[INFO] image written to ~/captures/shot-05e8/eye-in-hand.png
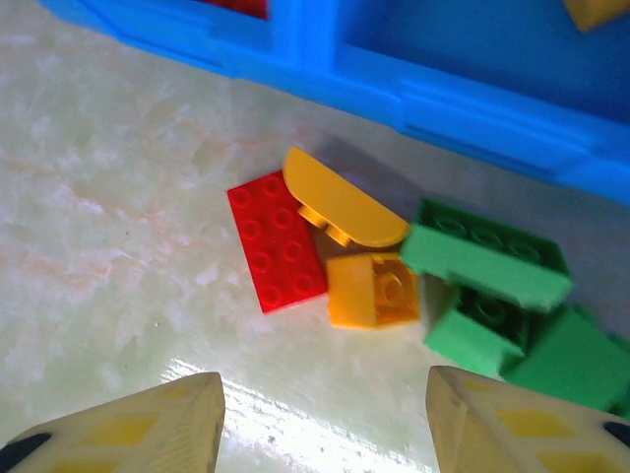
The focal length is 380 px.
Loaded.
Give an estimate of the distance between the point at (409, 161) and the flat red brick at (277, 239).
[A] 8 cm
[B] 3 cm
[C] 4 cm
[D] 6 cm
[A] 8 cm

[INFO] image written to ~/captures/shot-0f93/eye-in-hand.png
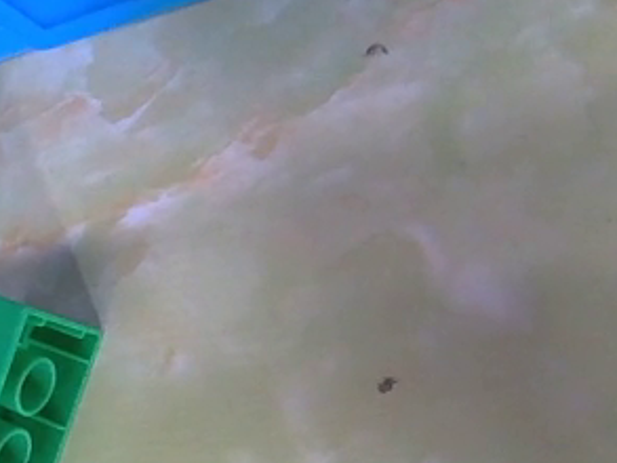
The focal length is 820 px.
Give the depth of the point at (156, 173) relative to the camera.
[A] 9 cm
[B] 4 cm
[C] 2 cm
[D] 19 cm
[D] 19 cm

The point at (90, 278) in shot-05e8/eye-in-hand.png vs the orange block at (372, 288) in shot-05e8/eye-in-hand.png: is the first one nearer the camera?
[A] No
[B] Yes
[A] No

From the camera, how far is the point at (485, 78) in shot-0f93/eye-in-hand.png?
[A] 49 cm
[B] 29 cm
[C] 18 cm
[C] 18 cm

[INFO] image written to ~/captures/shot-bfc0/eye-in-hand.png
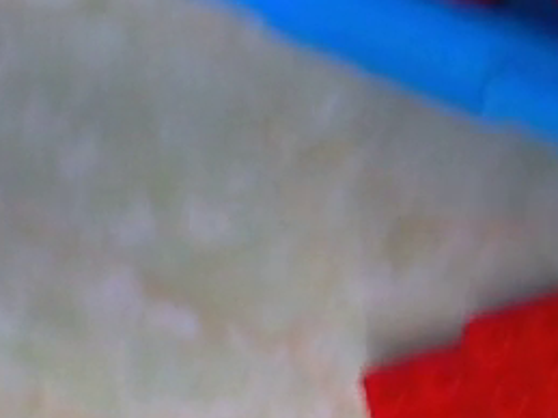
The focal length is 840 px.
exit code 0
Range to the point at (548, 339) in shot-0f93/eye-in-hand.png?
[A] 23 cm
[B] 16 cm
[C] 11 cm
[B] 16 cm

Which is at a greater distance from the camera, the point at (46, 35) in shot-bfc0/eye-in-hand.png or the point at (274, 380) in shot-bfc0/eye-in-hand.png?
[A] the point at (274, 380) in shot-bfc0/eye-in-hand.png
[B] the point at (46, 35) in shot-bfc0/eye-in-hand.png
[B] the point at (46, 35) in shot-bfc0/eye-in-hand.png

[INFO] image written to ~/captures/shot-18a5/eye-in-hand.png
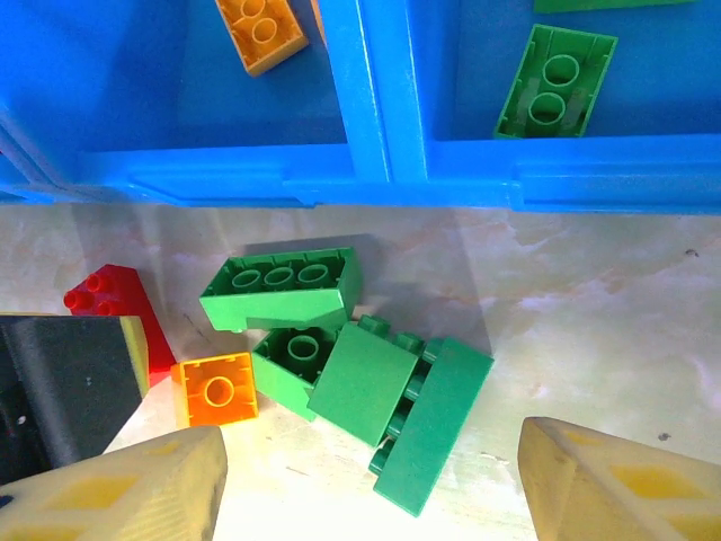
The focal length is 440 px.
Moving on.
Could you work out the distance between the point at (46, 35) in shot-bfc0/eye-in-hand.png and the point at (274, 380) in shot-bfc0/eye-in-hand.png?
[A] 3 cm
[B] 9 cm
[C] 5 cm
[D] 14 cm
[D] 14 cm

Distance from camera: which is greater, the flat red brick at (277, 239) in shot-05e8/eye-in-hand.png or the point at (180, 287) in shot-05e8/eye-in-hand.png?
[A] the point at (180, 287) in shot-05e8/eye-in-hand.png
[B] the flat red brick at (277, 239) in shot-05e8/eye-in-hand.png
[A] the point at (180, 287) in shot-05e8/eye-in-hand.png

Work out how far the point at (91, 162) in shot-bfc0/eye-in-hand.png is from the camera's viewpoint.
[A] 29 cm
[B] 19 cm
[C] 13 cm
[A] 29 cm

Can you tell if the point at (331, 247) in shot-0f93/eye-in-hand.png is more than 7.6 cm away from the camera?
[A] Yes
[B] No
[A] Yes

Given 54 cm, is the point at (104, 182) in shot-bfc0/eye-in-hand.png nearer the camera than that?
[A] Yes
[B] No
[A] Yes

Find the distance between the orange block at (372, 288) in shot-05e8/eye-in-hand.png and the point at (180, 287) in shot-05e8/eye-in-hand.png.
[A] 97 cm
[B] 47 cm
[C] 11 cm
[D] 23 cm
[C] 11 cm

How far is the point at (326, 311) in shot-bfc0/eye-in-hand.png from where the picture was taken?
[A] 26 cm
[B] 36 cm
[A] 26 cm

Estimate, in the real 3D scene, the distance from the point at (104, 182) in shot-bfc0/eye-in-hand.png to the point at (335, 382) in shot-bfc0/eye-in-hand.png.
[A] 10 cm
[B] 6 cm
[A] 10 cm

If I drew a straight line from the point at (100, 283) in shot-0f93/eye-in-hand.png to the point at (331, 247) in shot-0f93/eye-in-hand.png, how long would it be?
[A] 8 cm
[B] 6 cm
[B] 6 cm

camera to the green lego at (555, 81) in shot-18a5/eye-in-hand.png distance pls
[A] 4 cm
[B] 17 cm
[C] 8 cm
[B] 17 cm

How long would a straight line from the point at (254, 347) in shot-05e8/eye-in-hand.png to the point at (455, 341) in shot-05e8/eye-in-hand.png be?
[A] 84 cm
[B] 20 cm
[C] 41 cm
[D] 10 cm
[D] 10 cm

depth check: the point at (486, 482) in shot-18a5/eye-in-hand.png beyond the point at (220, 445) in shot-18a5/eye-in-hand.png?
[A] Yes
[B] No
[A] Yes

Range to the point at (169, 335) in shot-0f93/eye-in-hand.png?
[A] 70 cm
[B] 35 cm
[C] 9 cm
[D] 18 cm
[D] 18 cm

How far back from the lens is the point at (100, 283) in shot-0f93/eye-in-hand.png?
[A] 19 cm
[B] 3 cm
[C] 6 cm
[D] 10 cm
[A] 19 cm

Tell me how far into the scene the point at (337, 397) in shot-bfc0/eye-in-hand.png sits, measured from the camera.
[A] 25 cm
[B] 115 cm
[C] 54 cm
[A] 25 cm

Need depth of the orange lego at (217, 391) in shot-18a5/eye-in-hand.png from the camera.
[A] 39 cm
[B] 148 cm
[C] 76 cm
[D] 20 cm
[D] 20 cm

